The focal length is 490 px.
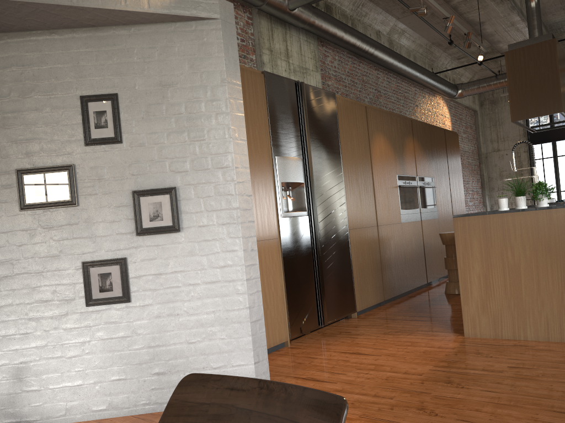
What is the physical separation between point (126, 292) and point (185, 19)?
6.95ft

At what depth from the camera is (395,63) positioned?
371 inches

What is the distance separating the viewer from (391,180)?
780 cm

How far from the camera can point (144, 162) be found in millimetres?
3714

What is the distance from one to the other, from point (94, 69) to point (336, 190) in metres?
3.49

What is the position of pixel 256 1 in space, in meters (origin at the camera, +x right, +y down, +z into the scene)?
(-0.33, -2.87, 6.22)

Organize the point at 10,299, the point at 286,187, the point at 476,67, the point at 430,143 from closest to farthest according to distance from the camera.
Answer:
the point at 10,299 → the point at 286,187 → the point at 430,143 → the point at 476,67

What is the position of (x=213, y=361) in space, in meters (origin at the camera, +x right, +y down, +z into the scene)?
(-0.53, 1.03, 3.74)

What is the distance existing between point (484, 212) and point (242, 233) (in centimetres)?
255

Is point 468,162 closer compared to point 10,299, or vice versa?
point 10,299

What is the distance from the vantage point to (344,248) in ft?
21.1

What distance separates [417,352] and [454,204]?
6294 mm

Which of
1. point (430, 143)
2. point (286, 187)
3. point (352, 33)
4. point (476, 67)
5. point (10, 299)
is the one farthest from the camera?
point (476, 67)

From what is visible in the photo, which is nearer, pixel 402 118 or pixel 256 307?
pixel 256 307

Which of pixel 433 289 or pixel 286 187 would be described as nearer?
pixel 286 187

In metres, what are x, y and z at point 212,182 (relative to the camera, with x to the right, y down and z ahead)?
(-0.54, -0.35, 3.75)

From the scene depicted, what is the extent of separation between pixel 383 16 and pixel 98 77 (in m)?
7.33

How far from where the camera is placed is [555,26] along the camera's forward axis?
36.6 ft

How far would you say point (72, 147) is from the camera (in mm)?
3674

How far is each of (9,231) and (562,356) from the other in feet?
14.8

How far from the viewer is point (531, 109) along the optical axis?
6934 millimetres

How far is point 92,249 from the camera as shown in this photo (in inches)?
145

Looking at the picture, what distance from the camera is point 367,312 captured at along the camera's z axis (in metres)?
6.85
